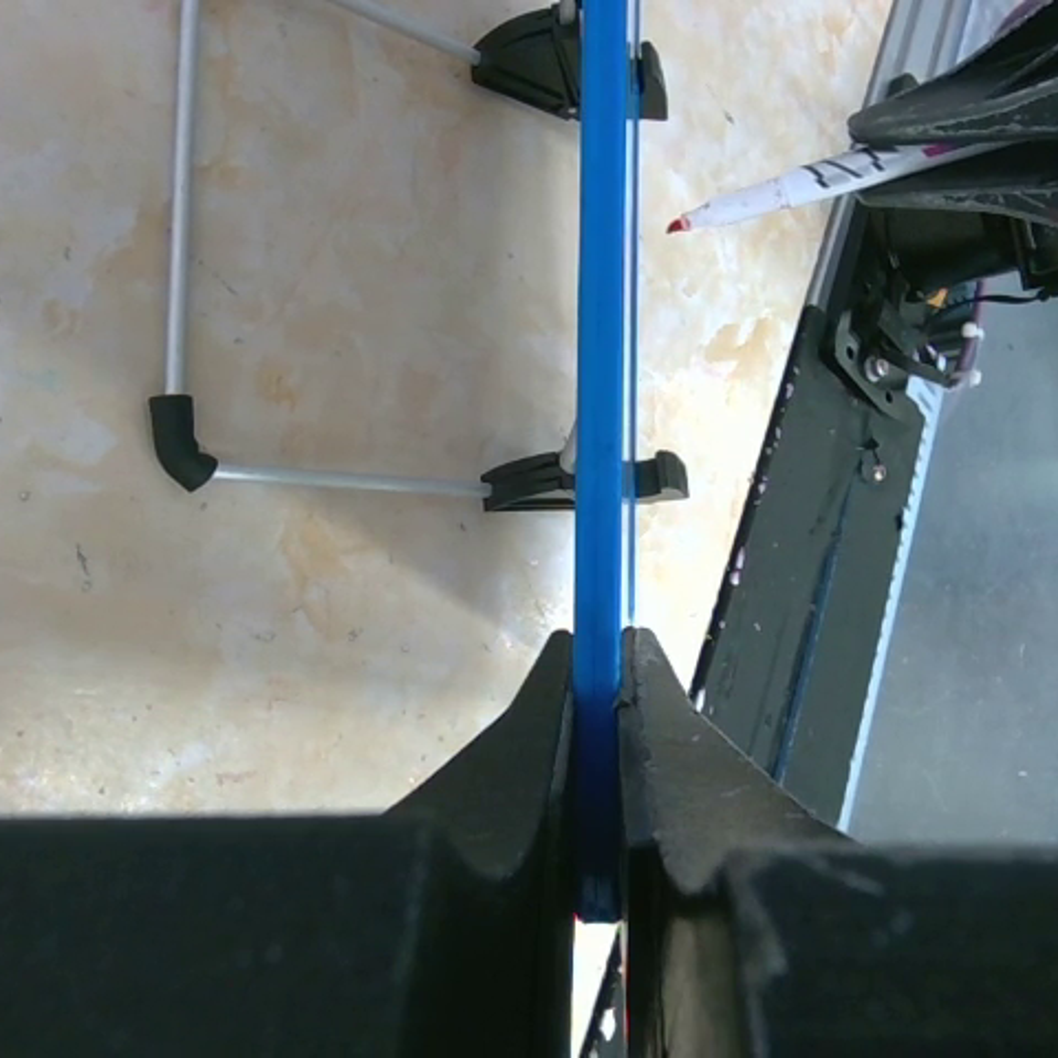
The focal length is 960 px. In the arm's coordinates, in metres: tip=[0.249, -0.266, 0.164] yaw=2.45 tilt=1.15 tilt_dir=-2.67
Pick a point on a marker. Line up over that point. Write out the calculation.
Marker: pixel (856, 170)
Spot straight below the gripper: (232, 650)
Error right in the picture ~ 0.109 m
Error up in the picture ~ 0.127 m
Picture right, in the arm's axes = (cos(yaw), sin(yaw)) = (cos(2.45), sin(2.45)) = (-0.770, 0.638)
Picture up, in the arm's axes = (-sin(yaw), cos(yaw)) = (-0.638, -0.770)
Move = error right * picture right + error up * picture up = 0.109 * (-0.770, 0.638) + 0.127 * (-0.638, -0.770) = (-0.165, -0.028) m
Goal = tip + move = (0.249, -0.266) + (-0.165, -0.028) = (0.084, -0.294) m
Length of the move = sqrt((-0.165)**2 + (-0.028)**2) = 0.167 m
Lined up before moving (within 0.02 m)? 0.167 >= 0.02, so no
